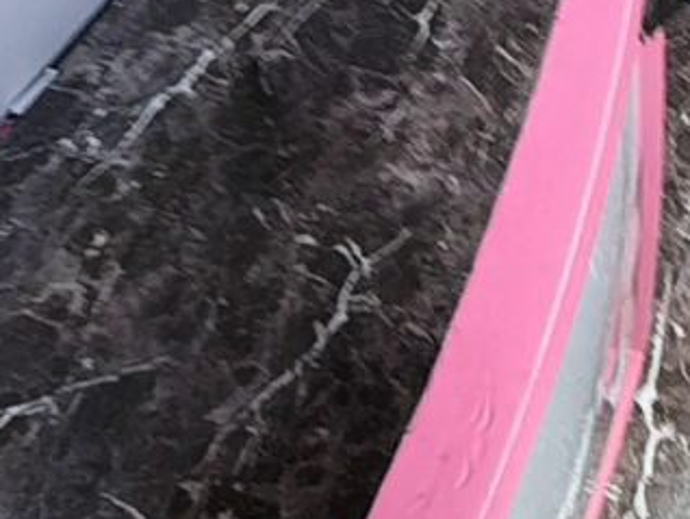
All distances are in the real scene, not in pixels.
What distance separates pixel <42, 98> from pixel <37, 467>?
Approx. 14.6 inches.
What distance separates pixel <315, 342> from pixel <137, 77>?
Approx. 12.9 inches.
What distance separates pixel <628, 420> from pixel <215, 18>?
Approx. 20.5 inches.
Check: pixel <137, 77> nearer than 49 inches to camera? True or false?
True.
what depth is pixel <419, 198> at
Approx. 22.1 inches.
